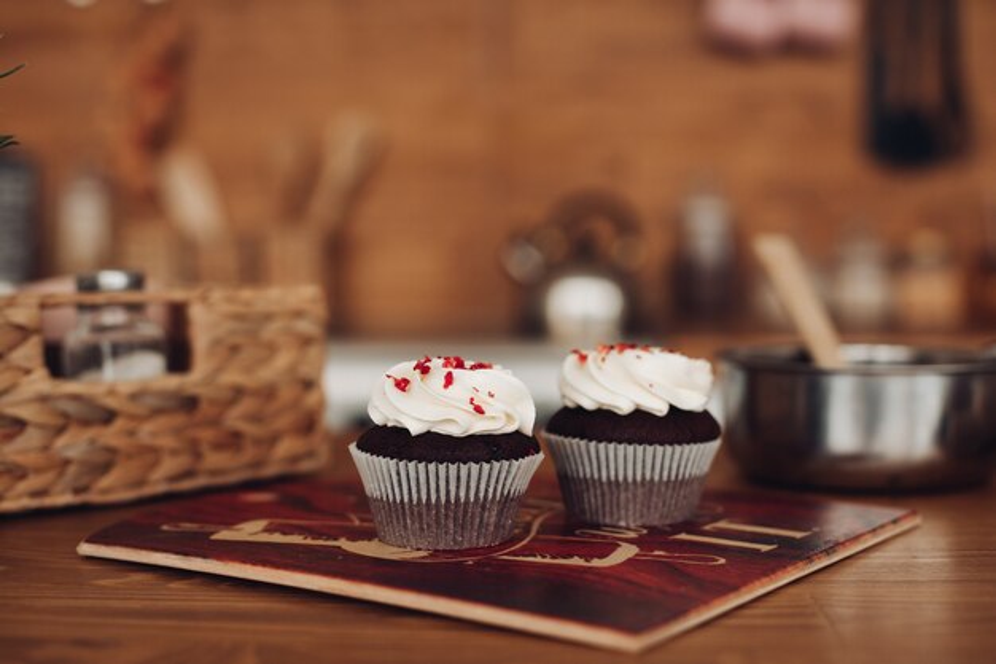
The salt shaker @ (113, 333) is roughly 4.2 centimeters across.
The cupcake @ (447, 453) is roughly 7.4 centimeters across.
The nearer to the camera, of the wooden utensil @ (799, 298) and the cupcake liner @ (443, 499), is the cupcake liner.
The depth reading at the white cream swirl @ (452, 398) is 66.3 centimeters.
